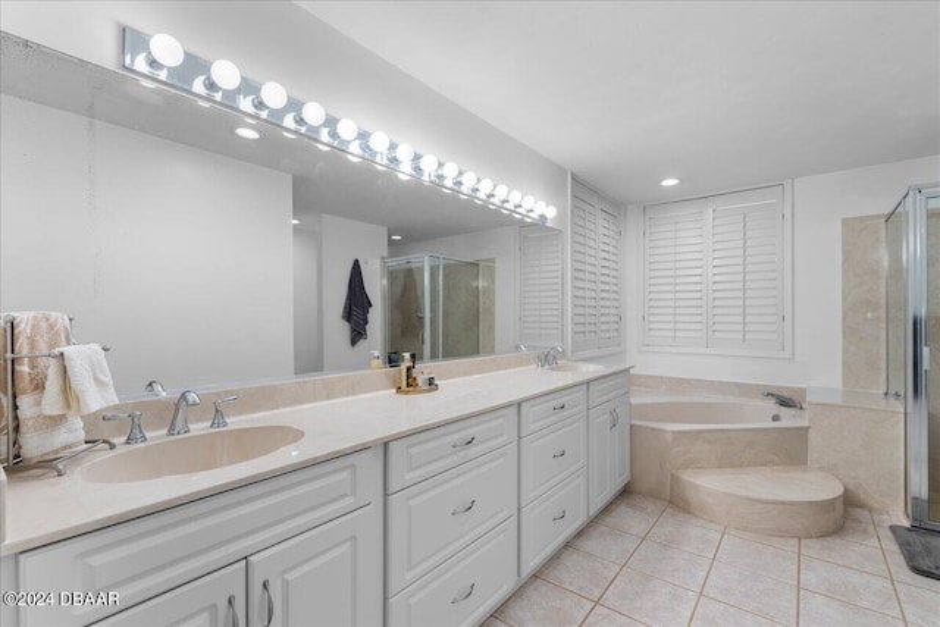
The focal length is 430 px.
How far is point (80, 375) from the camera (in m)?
0.955
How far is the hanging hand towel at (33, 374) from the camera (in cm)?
95.2
